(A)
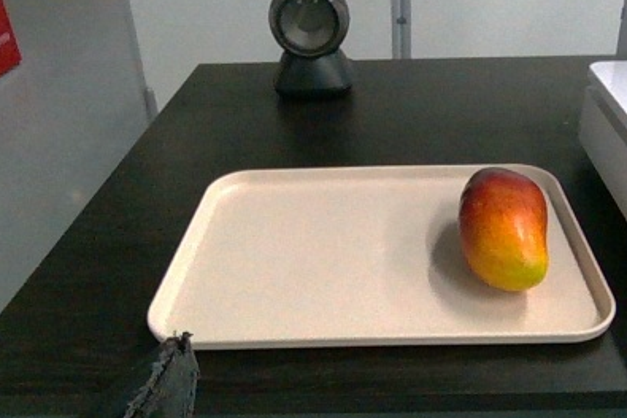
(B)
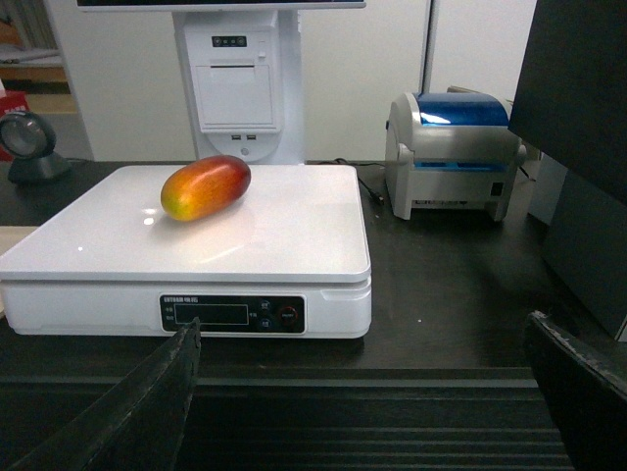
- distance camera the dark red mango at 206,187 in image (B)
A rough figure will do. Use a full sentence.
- Seen from the camera, the dark red mango at 206,187 in image (B) lies at a depth of 41 cm.
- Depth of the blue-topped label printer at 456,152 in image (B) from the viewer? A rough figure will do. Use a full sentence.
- The z-distance from the camera to the blue-topped label printer at 456,152 in image (B) is 57 cm.
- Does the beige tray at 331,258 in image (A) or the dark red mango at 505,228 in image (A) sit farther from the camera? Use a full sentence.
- Between the beige tray at 331,258 in image (A) and the dark red mango at 505,228 in image (A), the object deeper in the scene is the beige tray.
